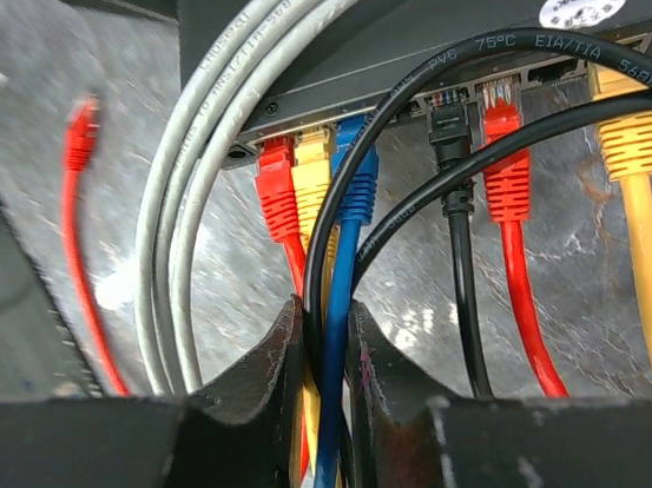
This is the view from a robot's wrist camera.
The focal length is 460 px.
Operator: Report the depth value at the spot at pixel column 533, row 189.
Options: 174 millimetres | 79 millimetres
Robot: 174 millimetres
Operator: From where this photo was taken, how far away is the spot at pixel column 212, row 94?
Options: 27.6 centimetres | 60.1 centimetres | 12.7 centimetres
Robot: 12.7 centimetres
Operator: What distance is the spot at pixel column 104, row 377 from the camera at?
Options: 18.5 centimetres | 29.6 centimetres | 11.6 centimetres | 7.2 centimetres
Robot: 29.6 centimetres
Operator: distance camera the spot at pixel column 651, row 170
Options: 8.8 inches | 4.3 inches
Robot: 4.3 inches
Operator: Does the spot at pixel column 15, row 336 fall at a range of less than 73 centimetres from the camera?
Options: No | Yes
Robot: Yes
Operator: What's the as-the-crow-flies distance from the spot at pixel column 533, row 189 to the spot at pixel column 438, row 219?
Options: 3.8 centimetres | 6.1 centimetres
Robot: 3.8 centimetres
